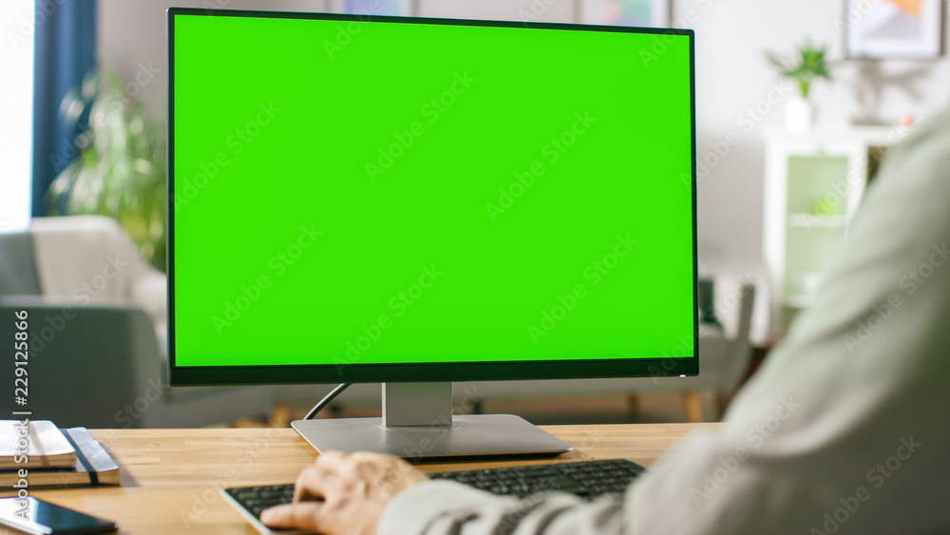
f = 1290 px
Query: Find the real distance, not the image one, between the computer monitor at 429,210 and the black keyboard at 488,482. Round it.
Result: Approx. 0.3m.
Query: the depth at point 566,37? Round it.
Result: Approx. 1.4m.
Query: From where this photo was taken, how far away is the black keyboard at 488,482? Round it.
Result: Approx. 1.2m.
